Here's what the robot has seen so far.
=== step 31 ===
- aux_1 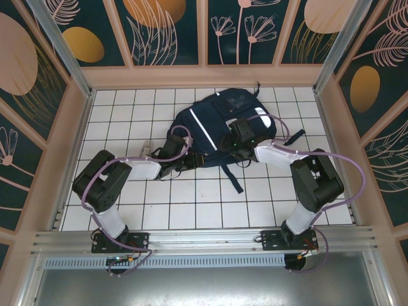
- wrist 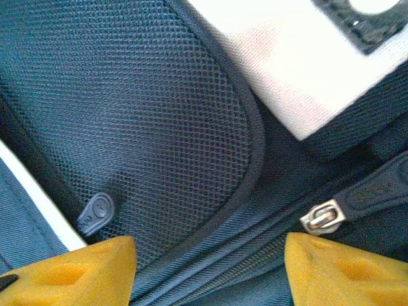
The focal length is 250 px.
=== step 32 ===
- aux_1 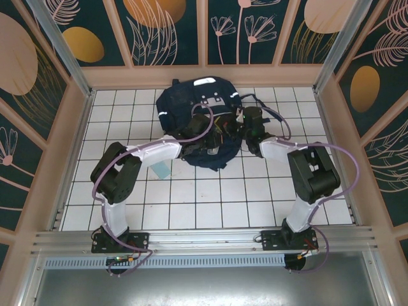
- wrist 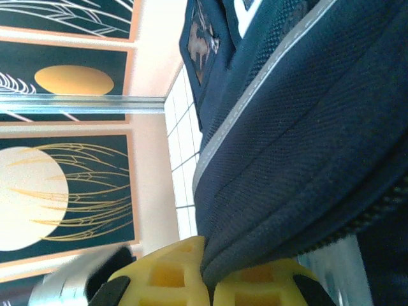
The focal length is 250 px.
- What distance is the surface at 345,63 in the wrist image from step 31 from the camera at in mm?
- Approximately 78 mm
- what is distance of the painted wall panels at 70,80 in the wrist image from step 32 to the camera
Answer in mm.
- Approximately 622 mm
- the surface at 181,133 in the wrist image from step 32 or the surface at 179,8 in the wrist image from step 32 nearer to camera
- The surface at 179,8 in the wrist image from step 32
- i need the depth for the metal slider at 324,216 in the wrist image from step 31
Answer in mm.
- Approximately 90 mm
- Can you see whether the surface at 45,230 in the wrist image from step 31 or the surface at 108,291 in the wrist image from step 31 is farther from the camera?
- The surface at 45,230 in the wrist image from step 31
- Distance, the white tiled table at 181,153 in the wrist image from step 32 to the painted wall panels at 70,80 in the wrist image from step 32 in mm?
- Approximately 334 mm
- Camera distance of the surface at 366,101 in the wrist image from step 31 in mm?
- Approximately 79 mm
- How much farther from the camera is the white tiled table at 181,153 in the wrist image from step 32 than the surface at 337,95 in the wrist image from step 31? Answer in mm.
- 519 mm
